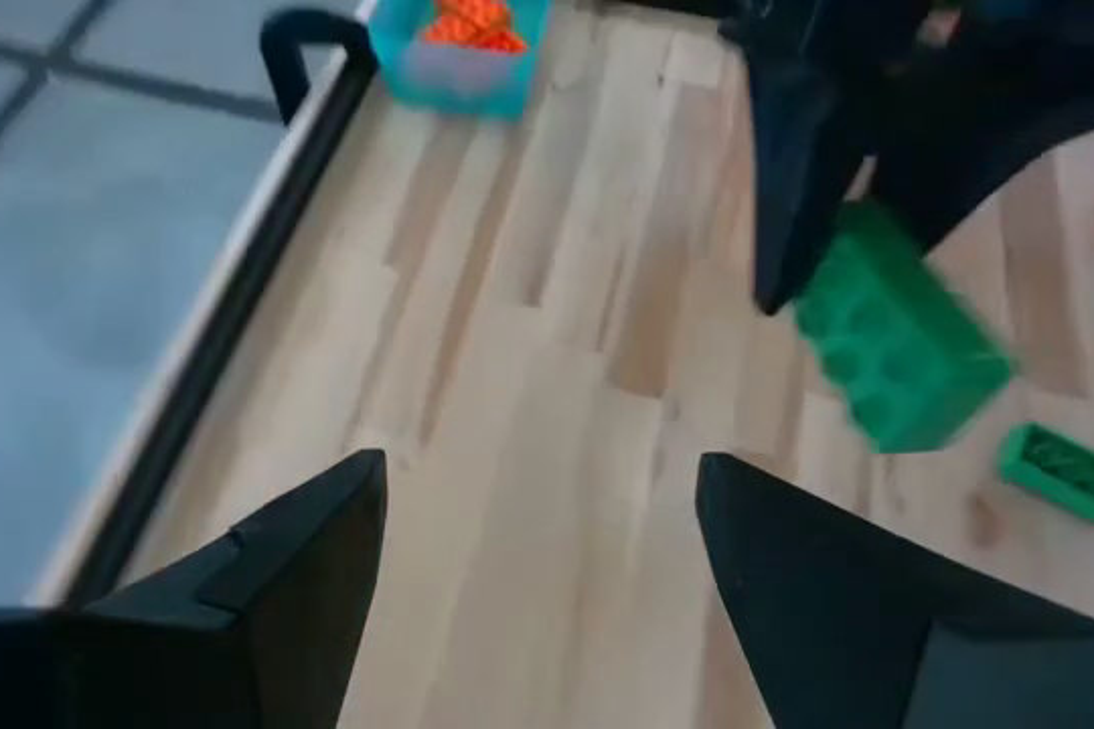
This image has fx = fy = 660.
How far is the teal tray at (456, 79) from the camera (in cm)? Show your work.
Physical span ~ 12.1 cm
Edges: (379, 59), (537, 59)
Apparent span = 537 - 379 = 158 px
Distance = focal length * physical span / apparent span = 660 * 12.1 / 158 = 50.5 cm
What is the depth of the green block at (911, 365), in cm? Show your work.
Physical span ~ 5.6 cm
Edges: (825, 261), (962, 427)
Apparent span = sqrt((962 - 825)**2 + (427 - 261)**2) = 215 px
Distance = focal length * physical span / apparent span = 660 * 5.6 / 215 = 17.2 cm
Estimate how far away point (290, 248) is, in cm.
46.7
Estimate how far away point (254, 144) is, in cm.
163.6
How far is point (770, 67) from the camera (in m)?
0.179
